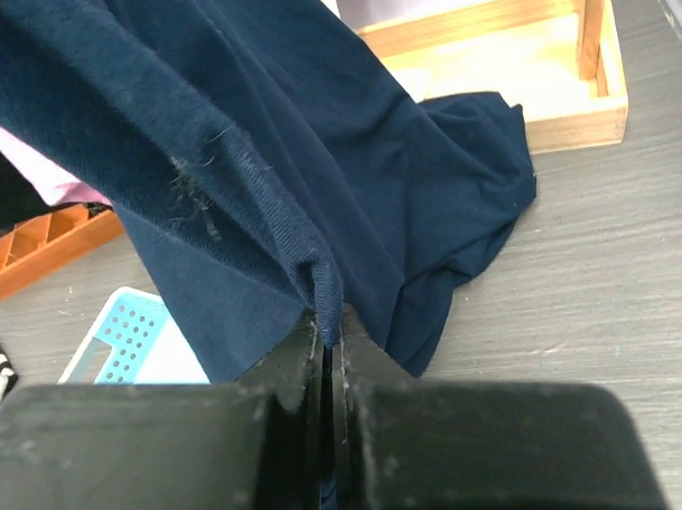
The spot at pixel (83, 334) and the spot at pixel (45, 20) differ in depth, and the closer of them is the spot at pixel (45, 20).
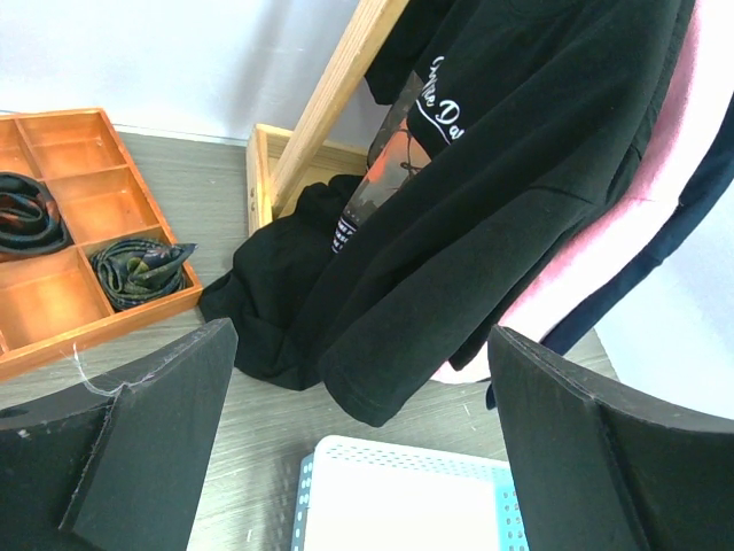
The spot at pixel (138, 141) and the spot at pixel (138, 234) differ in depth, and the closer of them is the spot at pixel (138, 234).
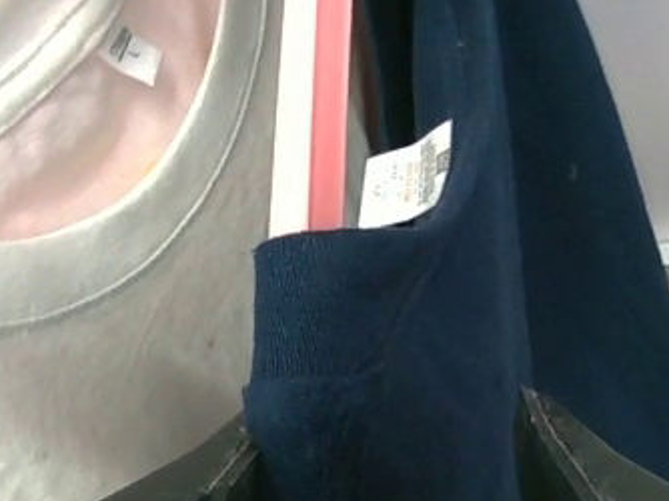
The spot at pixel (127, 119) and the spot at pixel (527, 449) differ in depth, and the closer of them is the spot at pixel (527, 449).
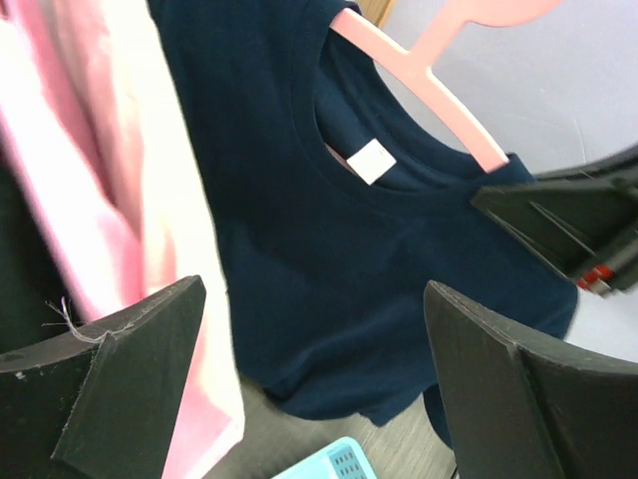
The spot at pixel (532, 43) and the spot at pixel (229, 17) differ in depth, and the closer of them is the spot at pixel (229, 17).
